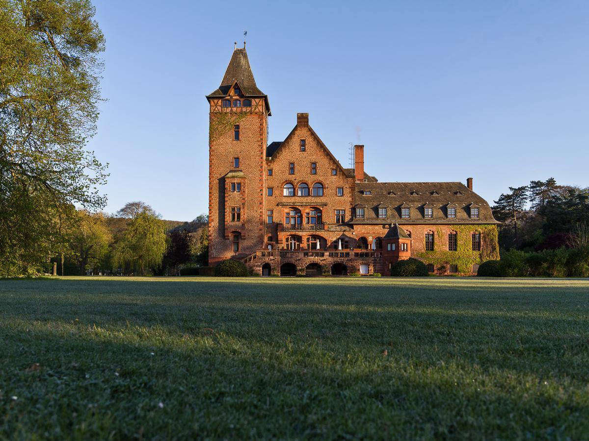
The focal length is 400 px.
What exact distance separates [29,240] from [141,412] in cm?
1405

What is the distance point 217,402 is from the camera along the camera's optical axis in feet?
7.52

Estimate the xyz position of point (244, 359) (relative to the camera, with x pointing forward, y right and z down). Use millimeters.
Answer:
(3180, -397, 1102)

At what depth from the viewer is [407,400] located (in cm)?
234

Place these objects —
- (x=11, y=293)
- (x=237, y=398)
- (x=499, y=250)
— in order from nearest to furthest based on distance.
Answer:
(x=237, y=398), (x=11, y=293), (x=499, y=250)

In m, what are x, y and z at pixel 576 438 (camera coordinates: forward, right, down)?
(1.89, 1.32, 1.02)

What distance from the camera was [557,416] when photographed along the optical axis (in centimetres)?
211

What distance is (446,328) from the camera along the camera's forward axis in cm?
480

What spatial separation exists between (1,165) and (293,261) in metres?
29.9

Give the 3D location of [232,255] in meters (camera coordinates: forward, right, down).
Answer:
(42.28, -6.46, 3.63)

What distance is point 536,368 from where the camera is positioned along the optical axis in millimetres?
3000

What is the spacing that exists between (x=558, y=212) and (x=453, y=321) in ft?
187

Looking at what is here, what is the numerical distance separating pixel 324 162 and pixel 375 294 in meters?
35.7

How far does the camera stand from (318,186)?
45.6m

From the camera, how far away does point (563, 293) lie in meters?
11.5

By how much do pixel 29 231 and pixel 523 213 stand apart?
72.9 metres

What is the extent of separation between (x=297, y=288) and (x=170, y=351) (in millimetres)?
10526

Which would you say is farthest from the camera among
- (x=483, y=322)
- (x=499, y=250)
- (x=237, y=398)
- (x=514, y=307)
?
(x=499, y=250)

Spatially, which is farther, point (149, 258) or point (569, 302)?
point (149, 258)

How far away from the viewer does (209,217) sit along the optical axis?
4306cm

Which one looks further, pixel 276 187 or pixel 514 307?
pixel 276 187

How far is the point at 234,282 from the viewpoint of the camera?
65.4 ft

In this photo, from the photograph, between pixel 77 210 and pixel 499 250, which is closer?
pixel 77 210
